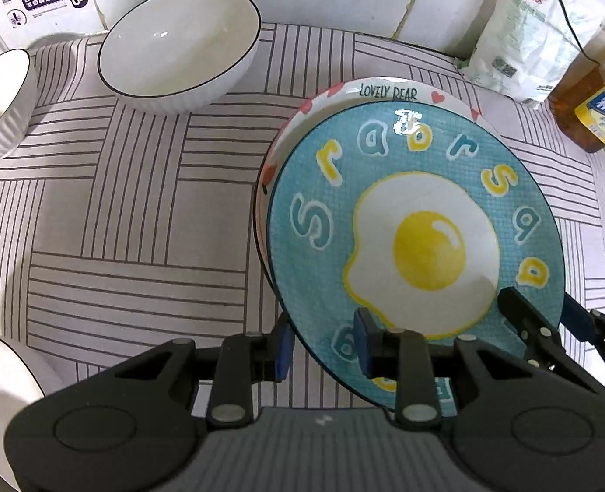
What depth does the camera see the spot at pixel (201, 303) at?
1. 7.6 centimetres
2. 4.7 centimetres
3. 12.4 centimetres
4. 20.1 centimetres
4
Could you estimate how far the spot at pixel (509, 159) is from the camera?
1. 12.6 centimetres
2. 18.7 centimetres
2
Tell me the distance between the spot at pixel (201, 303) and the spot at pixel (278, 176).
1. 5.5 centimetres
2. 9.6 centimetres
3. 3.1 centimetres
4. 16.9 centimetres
2
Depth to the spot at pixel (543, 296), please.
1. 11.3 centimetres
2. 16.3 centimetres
2
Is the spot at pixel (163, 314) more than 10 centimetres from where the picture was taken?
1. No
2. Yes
2
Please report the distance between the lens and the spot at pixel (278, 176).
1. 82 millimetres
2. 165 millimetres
2
